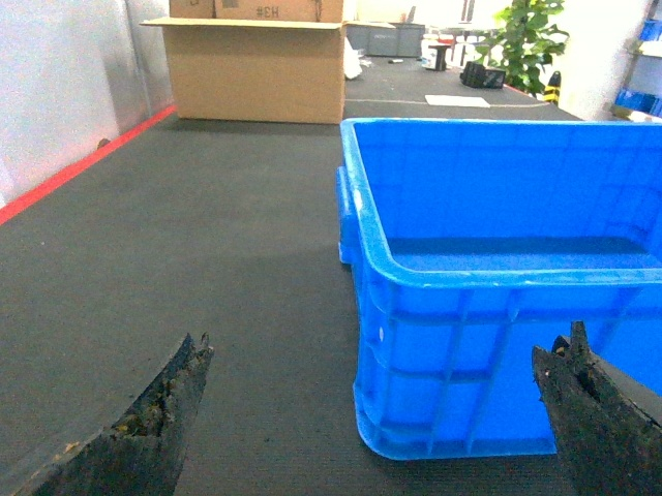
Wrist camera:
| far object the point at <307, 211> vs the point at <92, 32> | point at <92, 32> |
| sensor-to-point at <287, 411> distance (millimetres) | 348 |
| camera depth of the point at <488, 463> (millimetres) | 311 |
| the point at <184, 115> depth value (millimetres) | 1131 |
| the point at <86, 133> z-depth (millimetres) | 904 |
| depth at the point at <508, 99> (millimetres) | 1554 |
